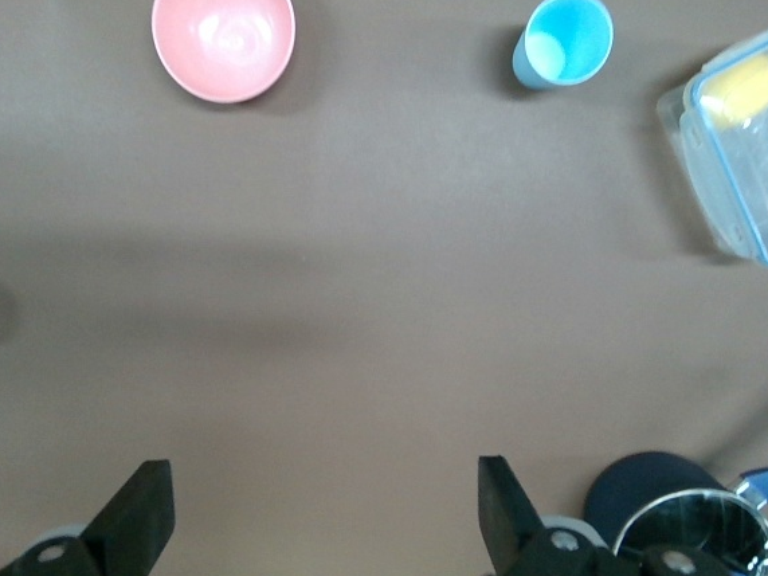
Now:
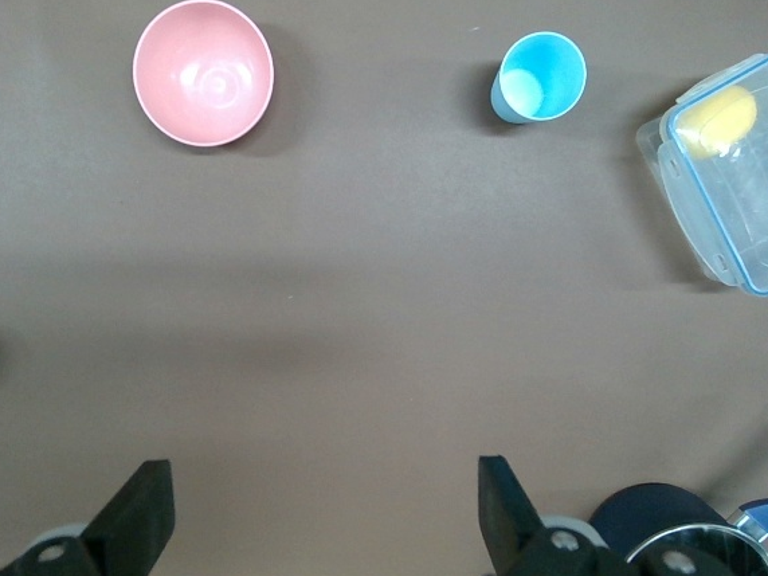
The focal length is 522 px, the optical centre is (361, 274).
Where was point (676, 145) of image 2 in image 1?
[698, 114]
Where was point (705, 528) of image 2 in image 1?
[705, 494]
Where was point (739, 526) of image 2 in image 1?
[738, 493]
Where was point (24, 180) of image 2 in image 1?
[38, 132]
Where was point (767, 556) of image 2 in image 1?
[764, 522]
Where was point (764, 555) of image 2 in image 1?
[761, 520]
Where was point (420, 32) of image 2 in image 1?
out of view
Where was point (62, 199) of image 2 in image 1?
[76, 153]
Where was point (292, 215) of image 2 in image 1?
[308, 175]
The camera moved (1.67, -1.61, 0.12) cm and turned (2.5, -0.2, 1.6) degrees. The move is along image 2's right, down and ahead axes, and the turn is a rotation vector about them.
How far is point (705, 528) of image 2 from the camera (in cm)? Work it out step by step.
Same point in image 1: (705, 494)
Lens distortion: small
With the camera's turn undone = (705, 494) rotated by (-2.5, 0.2, -1.6) degrees = (721, 512)
Disparity in x = 721 - 705 = 16 px
Pixels from centre = 721 - 361 = 360 px
Depth = (focal length * move right - pixels from centre * move ahead) / disparity = (522 * 1.67 - 360 * 0.12) / 16 = (871.74 - 43.2) / 16 = 828.54 / 16 = 51.8 cm
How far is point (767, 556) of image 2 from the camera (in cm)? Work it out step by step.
Same point in image 1: (764, 522)
Lens distortion: small
With the camera's turn undone = (764, 522) rotated by (-2.5, 0.2, -1.6) degrees = (783, 539)
Disparity in y = 539 - 556 = -17 px
Pixels from centre = 539 - 274 = 265 px
Depth = (focal length * move down - pixels from centre * move ahead) / disparity = (522 * (-1.61) - 265 * 0.12) / (-17) = (-840.42 - 31.8) / (-17) = -872.22 / (-17) = 51.3 cm
